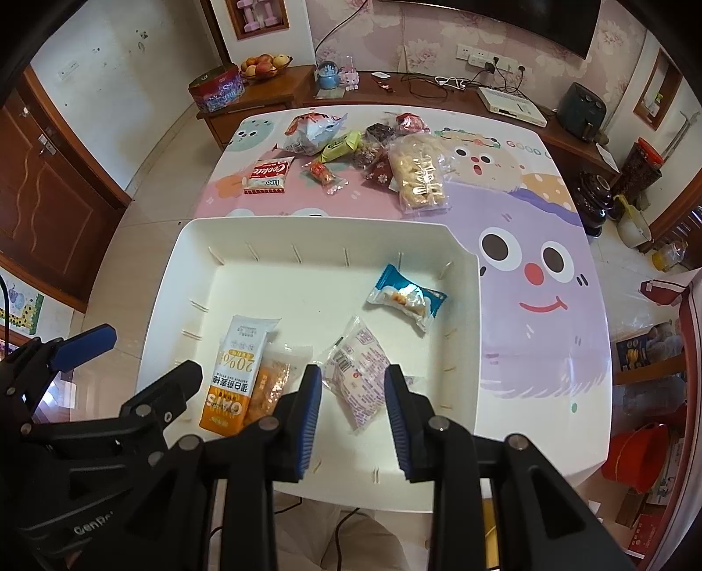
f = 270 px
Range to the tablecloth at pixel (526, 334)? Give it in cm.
27.2
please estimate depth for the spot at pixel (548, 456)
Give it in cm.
21.8
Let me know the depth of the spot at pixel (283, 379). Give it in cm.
24.9
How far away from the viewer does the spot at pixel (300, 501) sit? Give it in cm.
43.1
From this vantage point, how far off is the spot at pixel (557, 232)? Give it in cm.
31.5
